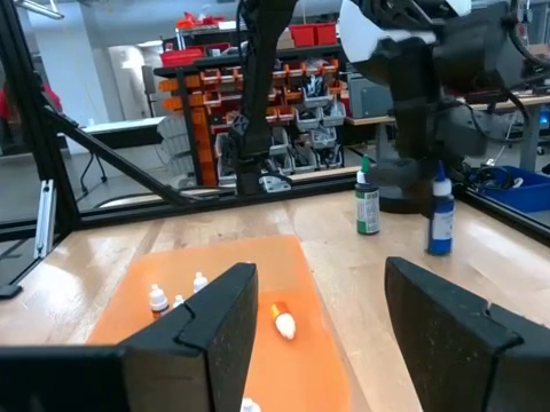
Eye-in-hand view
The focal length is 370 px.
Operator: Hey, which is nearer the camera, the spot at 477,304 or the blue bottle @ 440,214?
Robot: The spot at 477,304, I think.
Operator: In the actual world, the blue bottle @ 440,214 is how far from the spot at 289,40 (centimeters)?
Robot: Roughly 211.4 centimeters in a straight line.
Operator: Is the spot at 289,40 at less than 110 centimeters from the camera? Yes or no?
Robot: no
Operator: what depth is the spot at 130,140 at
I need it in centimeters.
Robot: Depth: 476.1 centimeters.
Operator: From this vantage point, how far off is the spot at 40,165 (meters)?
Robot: Close to 0.691 meters.
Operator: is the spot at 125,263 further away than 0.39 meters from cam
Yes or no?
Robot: yes
